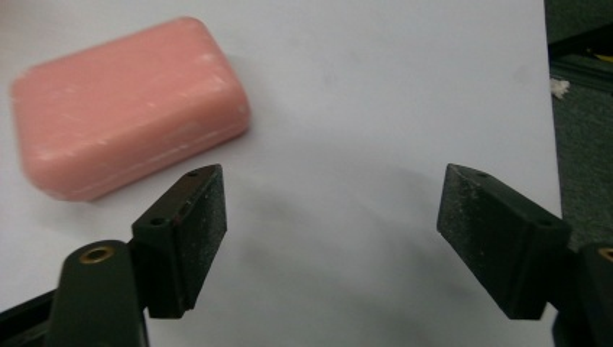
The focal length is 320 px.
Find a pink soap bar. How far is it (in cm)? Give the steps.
Location: (135, 103)
Edge pixels: (21, 147), (235, 75)
Size in the image = √((235 − 21)² + (147 − 75)²) = 226 px
Real size ≈ 7.5 cm
Depth = focal length × real size ÷ size in the image = 320 × 7.5 ÷ 226 = 10.6 cm
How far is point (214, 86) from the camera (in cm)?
11.4
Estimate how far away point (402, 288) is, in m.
0.113
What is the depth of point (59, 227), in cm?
11.8
